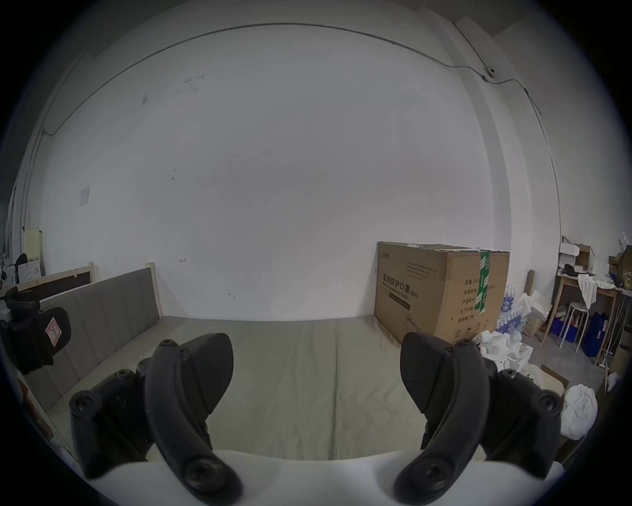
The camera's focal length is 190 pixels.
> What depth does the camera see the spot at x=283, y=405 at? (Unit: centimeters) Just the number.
46.6
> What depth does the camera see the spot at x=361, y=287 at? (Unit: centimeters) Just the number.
116.6
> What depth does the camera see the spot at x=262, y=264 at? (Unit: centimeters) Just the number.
107.3
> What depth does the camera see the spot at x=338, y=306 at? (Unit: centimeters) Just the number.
115.9
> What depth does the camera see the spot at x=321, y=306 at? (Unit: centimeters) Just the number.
114.5
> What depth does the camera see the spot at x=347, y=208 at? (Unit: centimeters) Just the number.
109.8
